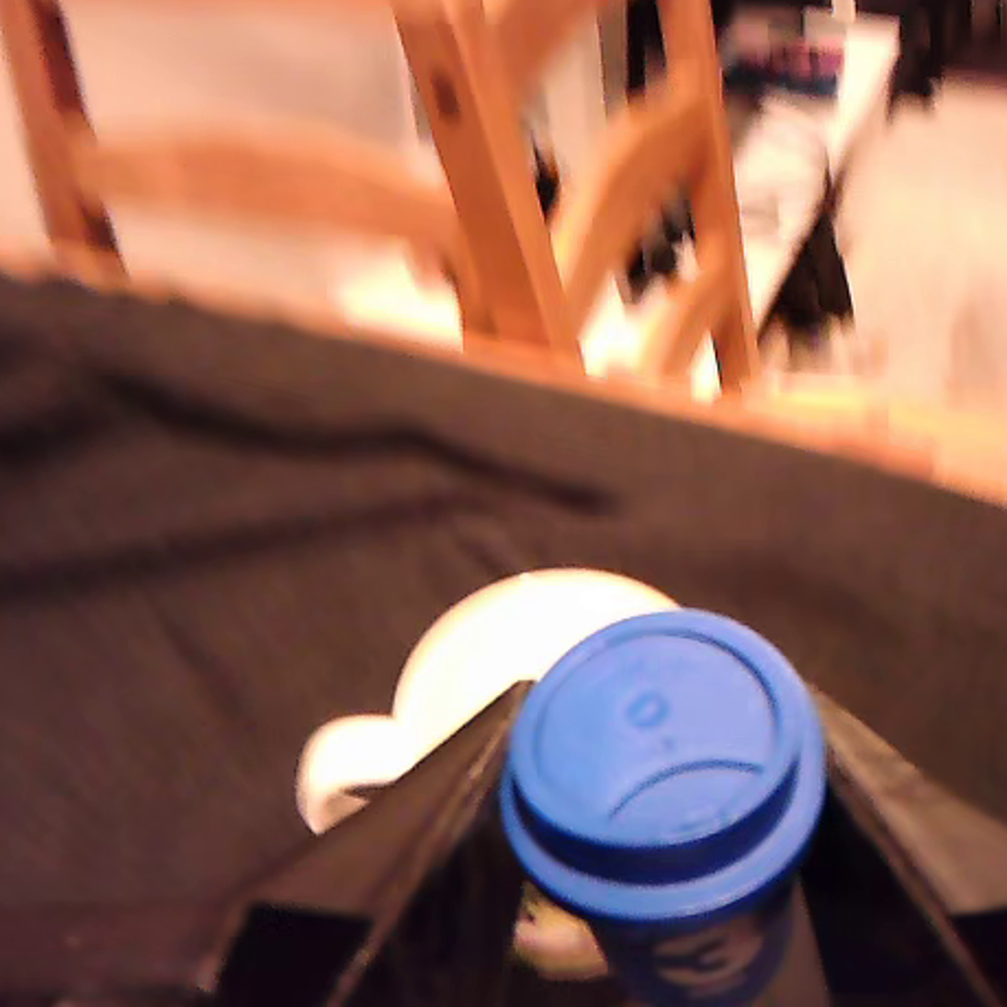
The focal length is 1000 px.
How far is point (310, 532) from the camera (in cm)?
38.0
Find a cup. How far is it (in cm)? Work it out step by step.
Position in the image: (663, 782)
Edges: (503, 810), (819, 807)
Size in the image = sqrt((819 - 503)**2 + (810 - 807)**2) = 316 px
Real size ~ 2.9 cm
Depth = focal length * real size / size in the image = 1000 * 2.9 / 316 = 9.2 cm
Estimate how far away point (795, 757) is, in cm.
8.8
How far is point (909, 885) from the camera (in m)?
0.082
